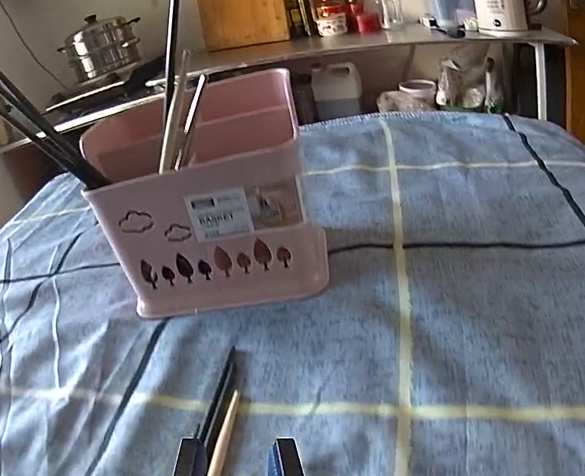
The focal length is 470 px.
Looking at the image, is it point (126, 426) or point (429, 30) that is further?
point (429, 30)

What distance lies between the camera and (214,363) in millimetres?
283

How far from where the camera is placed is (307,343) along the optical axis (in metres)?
0.283

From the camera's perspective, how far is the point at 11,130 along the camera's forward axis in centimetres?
148.3

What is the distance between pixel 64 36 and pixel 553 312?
1.973 metres

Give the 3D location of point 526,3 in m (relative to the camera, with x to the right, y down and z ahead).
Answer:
(0.629, -0.653, 1.034)

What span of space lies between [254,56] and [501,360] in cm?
124.7

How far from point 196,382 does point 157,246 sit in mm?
99

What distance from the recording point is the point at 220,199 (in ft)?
0.966

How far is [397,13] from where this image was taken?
4.589 feet

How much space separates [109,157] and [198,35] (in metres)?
1.514

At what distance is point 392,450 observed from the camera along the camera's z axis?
0.205 meters

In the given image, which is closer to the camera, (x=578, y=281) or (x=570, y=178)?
(x=578, y=281)

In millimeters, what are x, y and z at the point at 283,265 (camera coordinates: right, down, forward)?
(-6, 19, 323)

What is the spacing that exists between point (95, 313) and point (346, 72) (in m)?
1.366

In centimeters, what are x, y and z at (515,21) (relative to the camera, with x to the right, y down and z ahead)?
(58.7, -59.2, 104.8)

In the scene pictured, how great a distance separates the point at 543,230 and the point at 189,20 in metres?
1.618

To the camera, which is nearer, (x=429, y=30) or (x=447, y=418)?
(x=447, y=418)

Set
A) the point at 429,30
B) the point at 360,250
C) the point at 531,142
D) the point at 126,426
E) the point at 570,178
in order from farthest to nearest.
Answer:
the point at 429,30
the point at 531,142
the point at 570,178
the point at 360,250
the point at 126,426

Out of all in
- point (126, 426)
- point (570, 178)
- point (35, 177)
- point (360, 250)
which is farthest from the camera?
point (35, 177)

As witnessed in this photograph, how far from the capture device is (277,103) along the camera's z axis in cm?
34.5

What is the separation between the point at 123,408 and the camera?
26.2 cm

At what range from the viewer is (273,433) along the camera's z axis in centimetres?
22.9
